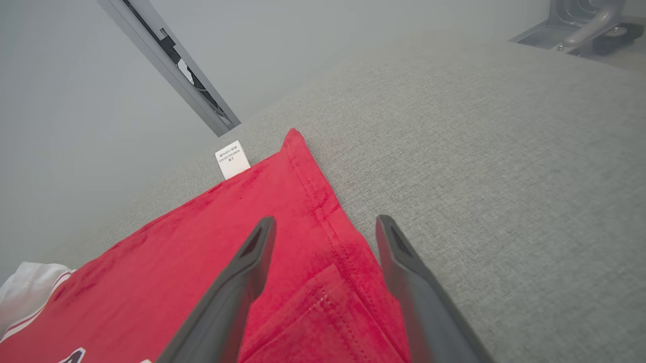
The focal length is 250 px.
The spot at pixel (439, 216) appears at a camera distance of 13.4 cm.
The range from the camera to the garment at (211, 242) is 18.3 cm.
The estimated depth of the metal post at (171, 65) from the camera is 52.7 cm.
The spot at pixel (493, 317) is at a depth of 10.1 cm.
